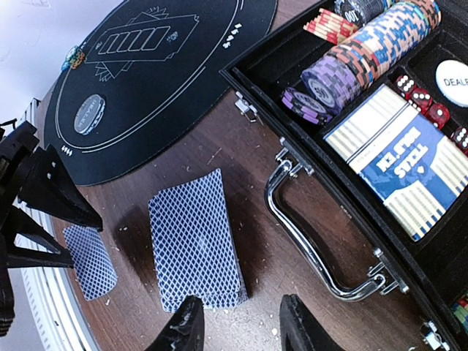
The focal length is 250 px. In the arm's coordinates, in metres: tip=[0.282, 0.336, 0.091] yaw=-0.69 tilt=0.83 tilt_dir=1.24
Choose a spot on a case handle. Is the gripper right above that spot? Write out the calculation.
Case handle: at (287, 170)
Spot straight below the gripper: (281, 286)
Gap right in the picture ≈ 0.012 m
Gap up in the picture ≈ 0.078 m
Picture right, in the arm's axes = (cos(yaw), sin(yaw)) = (cos(-0.69), sin(-0.69)) = (0.771, -0.637)
Picture up, in the arm's axes = (-sin(yaw), cos(yaw)) = (0.637, 0.771)
Move = gap right × picture right + gap up × picture up = 0.012 × (0.771, -0.637) + 0.078 × (0.637, 0.771) = (0.059, 0.052) m
Target = tip + move = (0.282, 0.336) + (0.059, 0.052) = (0.341, 0.388) m
Length of the move = √(0.059² + 0.052²) = 0.079 m
Lined up (within 0.02 m)? 0.079 ≥ 0.02, so no
